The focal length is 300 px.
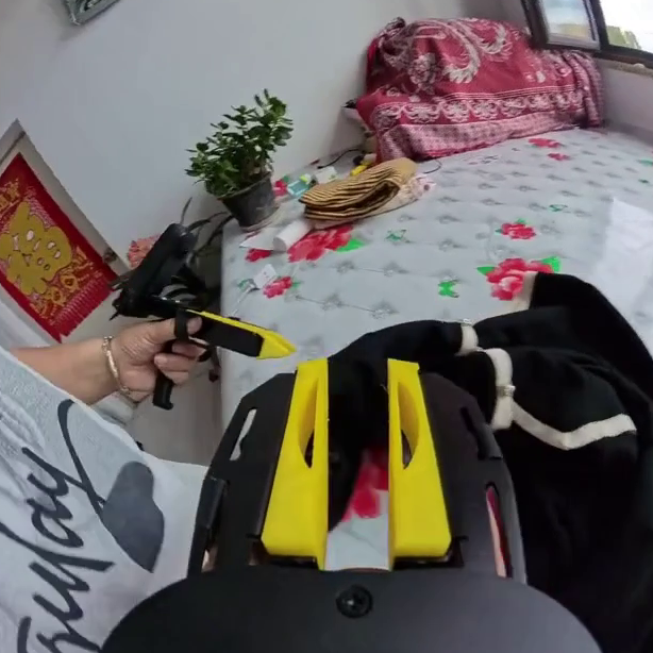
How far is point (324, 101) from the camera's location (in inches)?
43.24

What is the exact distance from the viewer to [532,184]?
0.598 metres

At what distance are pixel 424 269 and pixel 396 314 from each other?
114 mm

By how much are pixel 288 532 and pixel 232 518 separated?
14mm

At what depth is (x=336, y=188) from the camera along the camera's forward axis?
70.6 cm

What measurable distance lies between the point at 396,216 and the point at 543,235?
12.69 inches

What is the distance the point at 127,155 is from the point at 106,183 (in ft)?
0.480

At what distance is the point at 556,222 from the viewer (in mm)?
469

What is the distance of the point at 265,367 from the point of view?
45.9 centimetres

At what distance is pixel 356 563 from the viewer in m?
0.220

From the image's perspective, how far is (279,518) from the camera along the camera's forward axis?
2.32 inches

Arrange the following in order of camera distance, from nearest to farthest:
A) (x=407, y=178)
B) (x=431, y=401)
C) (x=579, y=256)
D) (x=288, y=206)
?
1. (x=431, y=401)
2. (x=579, y=256)
3. (x=407, y=178)
4. (x=288, y=206)

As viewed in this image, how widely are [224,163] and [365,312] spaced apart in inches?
24.85

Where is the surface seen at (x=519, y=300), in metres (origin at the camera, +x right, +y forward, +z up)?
(0.262, 0.364, 0.043)

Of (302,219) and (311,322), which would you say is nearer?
(311,322)

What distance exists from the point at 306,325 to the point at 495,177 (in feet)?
2.104

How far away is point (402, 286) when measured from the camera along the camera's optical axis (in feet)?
1.583

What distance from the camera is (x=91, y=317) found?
1.409 m

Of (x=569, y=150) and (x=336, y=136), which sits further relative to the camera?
(x=336, y=136)

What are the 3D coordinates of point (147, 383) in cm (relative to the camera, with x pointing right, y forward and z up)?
(-20.6, 30.8, -5.9)

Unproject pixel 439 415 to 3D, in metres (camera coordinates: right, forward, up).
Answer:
(0.034, 0.084, -0.026)

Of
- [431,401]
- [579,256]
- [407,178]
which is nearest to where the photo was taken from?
[431,401]
